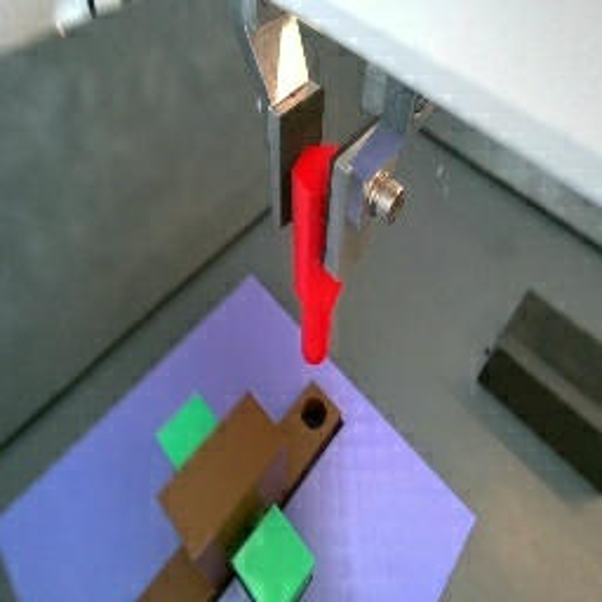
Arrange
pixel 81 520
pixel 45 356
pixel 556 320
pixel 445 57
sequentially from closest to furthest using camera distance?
pixel 445 57
pixel 81 520
pixel 45 356
pixel 556 320

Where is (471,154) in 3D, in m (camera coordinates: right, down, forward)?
(0.249, -0.158, 0.513)

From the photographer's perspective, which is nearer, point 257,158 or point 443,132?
point 257,158

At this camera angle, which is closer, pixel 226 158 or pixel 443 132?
pixel 226 158

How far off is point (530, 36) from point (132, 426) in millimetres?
283

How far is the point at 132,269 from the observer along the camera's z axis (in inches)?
14.50

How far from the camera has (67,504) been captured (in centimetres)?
24.5

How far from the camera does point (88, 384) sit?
0.345 meters

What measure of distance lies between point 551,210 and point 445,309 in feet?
0.660

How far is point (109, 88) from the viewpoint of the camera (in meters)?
0.349

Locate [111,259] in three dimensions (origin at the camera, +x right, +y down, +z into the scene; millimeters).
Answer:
(-178, -32, 357)

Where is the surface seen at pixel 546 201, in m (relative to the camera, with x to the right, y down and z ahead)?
(0.326, -0.099, 0.469)

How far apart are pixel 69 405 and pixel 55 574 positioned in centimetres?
13.6

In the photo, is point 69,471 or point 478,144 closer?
point 69,471

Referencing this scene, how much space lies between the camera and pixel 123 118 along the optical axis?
0.357 m

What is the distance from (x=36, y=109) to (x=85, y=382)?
188 millimetres

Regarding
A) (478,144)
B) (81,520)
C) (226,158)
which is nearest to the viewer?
(81,520)

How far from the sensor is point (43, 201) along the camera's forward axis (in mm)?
325

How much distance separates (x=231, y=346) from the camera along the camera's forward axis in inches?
12.03

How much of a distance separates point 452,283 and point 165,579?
13.90 inches

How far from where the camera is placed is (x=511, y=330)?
1.236 ft

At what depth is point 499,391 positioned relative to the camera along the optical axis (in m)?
0.344

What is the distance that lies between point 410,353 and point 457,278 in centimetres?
10.3
